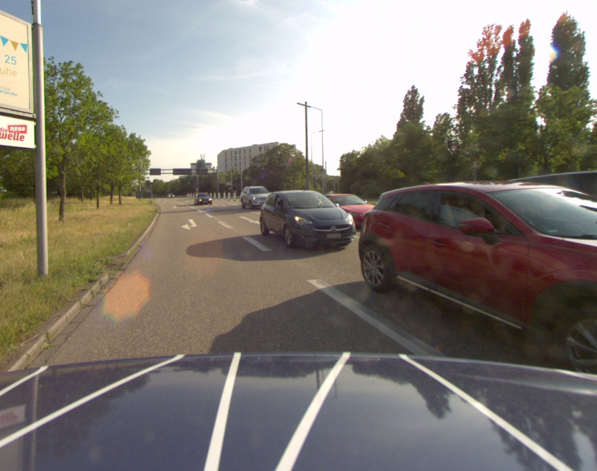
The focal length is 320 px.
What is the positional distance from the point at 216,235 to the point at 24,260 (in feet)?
20.1

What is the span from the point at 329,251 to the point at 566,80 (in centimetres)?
5677

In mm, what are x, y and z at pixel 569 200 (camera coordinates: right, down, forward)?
(2759, -407, 3948)

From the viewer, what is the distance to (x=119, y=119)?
1708cm

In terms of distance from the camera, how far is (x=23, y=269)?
6174mm

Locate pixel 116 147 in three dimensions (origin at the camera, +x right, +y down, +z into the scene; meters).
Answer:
(-18.14, -8.64, 28.51)

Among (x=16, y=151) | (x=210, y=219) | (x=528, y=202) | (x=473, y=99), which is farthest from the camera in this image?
(x=473, y=99)

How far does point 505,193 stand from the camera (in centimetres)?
401

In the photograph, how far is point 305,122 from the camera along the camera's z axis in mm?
33708

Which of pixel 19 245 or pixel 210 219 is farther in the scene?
pixel 210 219

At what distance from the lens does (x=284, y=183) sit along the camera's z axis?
75.8 m

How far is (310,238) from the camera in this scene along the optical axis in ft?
25.5

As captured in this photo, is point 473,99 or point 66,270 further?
point 473,99

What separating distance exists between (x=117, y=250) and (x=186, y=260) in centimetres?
210

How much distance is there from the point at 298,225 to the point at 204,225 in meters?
8.44

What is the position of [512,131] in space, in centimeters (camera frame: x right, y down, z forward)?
(1932, -983, 3308)

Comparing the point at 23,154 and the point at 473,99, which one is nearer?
the point at 23,154

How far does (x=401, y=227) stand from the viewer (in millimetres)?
4411

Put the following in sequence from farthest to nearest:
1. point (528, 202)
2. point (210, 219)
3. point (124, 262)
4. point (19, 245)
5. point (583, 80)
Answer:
point (583, 80) > point (210, 219) > point (19, 245) > point (124, 262) > point (528, 202)

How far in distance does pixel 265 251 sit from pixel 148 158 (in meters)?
34.9

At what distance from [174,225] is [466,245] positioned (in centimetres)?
1466

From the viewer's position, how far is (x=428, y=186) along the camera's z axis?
4444 centimetres

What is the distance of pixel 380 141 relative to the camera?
78.8 metres
